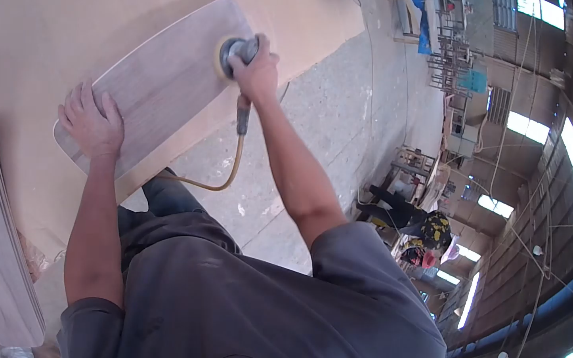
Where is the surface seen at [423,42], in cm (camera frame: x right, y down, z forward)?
(197.9, -182.7, 259.6)

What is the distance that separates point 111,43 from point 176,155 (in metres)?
0.297

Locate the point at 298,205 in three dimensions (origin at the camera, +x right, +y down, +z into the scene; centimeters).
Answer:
(1.8, 4.1, 37.1)

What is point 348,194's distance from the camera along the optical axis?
3.148m

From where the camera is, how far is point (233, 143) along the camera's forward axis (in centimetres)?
153.2

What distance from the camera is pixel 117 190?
0.430 m

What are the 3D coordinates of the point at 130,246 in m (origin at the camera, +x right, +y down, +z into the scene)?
(-0.321, 0.147, 0.419)

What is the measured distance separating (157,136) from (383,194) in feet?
13.091

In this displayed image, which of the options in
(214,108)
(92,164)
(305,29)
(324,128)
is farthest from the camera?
(324,128)

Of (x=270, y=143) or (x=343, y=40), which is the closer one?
(x=270, y=143)

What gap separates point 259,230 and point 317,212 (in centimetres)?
170.2

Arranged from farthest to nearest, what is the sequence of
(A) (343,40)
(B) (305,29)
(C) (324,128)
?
(C) (324,128) → (A) (343,40) → (B) (305,29)

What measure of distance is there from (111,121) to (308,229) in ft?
1.187

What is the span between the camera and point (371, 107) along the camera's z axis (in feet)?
9.624

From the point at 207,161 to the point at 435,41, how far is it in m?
3.585

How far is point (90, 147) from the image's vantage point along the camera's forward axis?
0.984 ft

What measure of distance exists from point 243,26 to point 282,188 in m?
0.408

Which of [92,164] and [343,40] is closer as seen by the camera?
[92,164]

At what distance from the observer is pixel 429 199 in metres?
3.258

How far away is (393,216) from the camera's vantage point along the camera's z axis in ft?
10.454

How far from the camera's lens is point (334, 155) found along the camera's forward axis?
2477 millimetres

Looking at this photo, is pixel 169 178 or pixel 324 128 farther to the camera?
pixel 324 128

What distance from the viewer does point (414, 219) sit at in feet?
9.493
